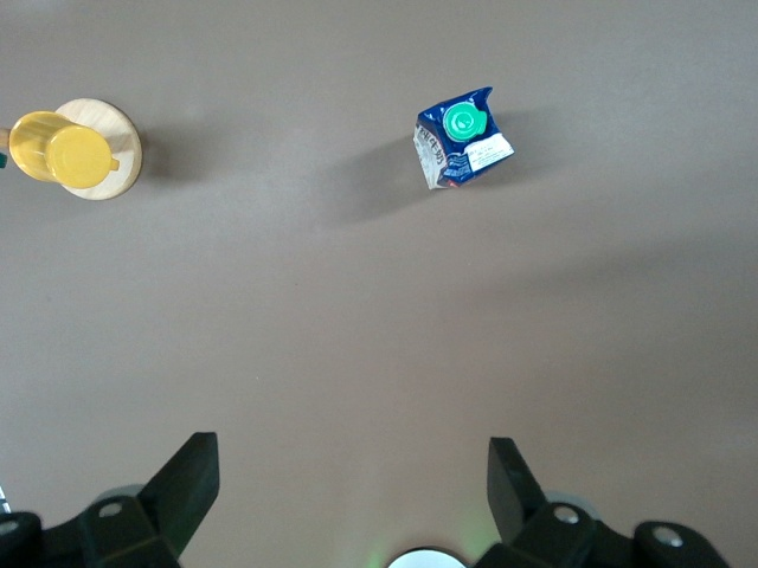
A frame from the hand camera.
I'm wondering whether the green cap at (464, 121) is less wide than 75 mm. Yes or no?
yes
